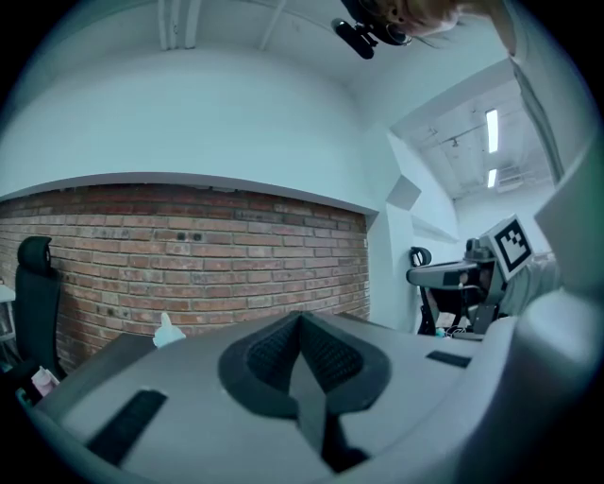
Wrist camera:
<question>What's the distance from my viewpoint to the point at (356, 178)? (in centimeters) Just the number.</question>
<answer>85.7</answer>
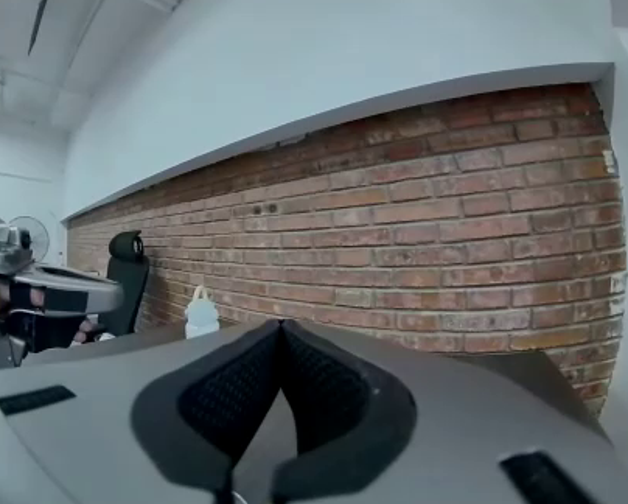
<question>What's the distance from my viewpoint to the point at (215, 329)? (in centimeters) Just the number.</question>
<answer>54.6</answer>
